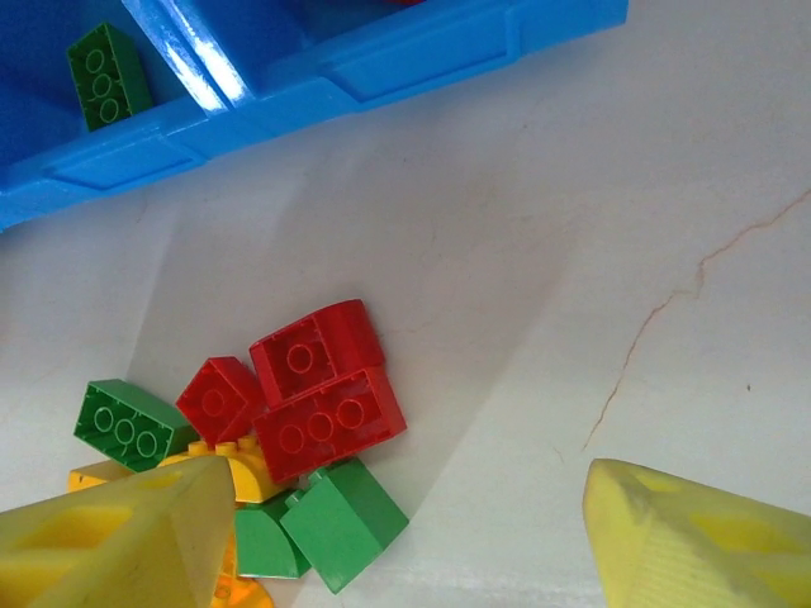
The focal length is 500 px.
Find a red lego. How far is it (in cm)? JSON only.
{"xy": [350, 414], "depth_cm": 21.6}
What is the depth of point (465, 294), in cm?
22.3
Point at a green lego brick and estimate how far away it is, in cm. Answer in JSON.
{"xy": [133, 427], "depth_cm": 25.5}
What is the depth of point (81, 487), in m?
0.251
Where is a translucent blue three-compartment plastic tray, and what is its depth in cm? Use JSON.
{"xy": [243, 72], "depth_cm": 19.1}
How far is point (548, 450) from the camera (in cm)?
20.8
